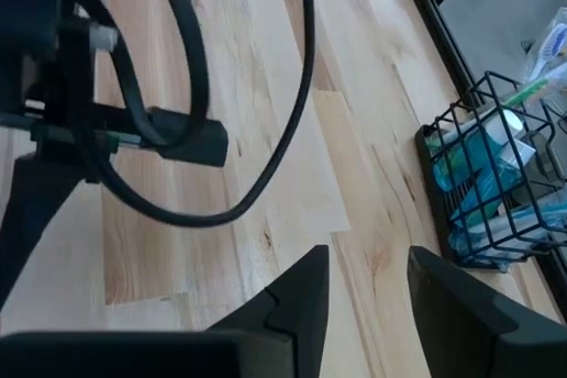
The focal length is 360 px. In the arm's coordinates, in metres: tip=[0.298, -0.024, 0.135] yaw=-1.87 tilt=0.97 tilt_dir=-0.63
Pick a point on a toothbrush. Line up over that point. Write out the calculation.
Toothbrush: pixel (553, 43)
Spot straight below the gripper: (248, 337)
Gap right in the image ~ 0.201 m
Gap up in the image ~ 0.235 m
Image right, in the arm's axes = (cos(yaw), sin(yaw)) = (cos(-1.87), sin(-1.87)) = (-0.295, -0.956)
Image up, in the arm's axes = (-sin(yaw), cos(yaw)) = (0.956, -0.295)
Move = gap right * image right + gap up * image up = 0.201 * (-0.295, -0.956) + 0.235 * (0.956, -0.295) = (0.165, -0.261) m
Target = tip + move = (0.298, -0.024) + (0.165, -0.261) = (0.463, -0.285) m
Distance to move = sqrt(0.165**2 + (-0.261)**2) = 0.309 m
Lined up before the move (within 0.02 m)? 0.309 >= 0.02, so no
